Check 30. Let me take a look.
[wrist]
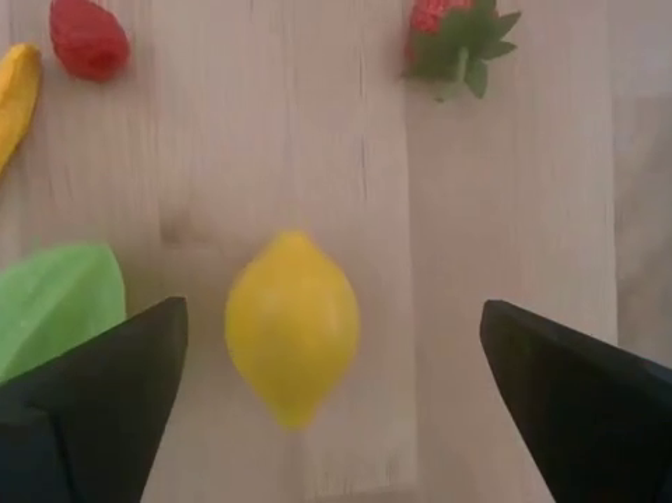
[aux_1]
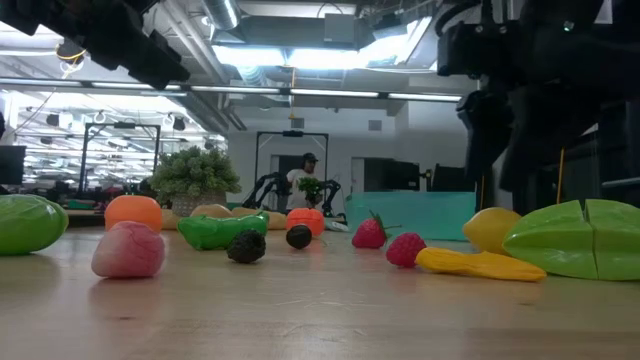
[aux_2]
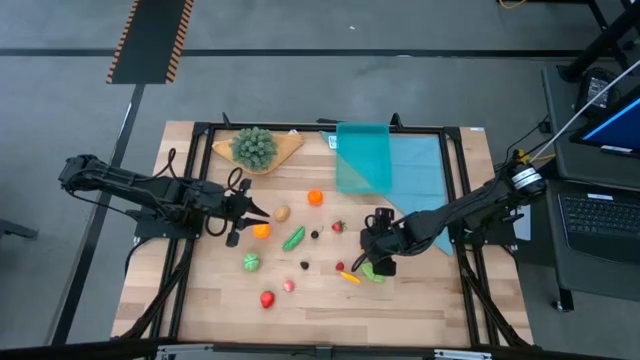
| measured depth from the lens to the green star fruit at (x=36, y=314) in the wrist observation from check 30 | 11.7 centimetres |
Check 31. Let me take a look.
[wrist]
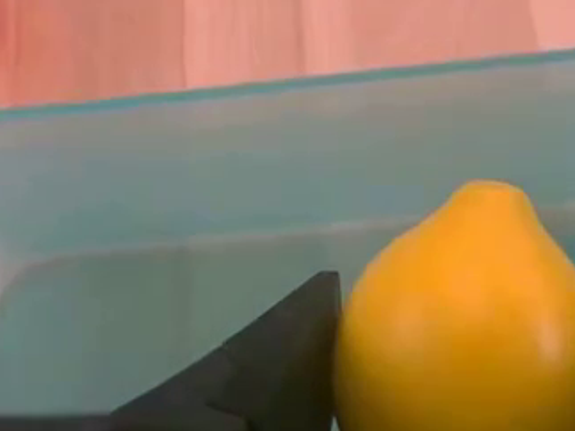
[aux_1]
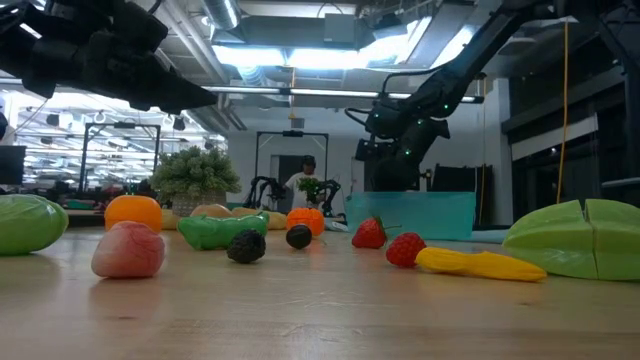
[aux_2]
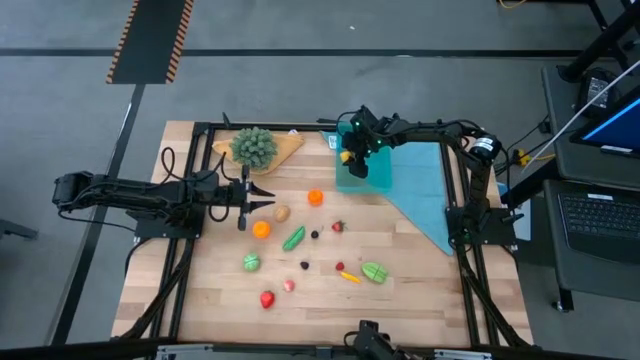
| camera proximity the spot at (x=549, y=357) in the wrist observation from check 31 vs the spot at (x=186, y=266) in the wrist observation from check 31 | the spot at (x=549, y=357) in the wrist observation from check 31 |
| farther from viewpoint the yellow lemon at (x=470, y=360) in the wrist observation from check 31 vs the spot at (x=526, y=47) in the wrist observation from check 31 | the spot at (x=526, y=47) in the wrist observation from check 31 |
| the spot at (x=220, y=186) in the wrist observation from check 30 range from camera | 16.0 centimetres |
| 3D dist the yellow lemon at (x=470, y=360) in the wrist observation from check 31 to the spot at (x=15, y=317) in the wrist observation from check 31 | 12.4 centimetres |
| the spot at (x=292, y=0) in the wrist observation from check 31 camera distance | 16.4 centimetres |
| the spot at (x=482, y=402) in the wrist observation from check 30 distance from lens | 18.4 centimetres |
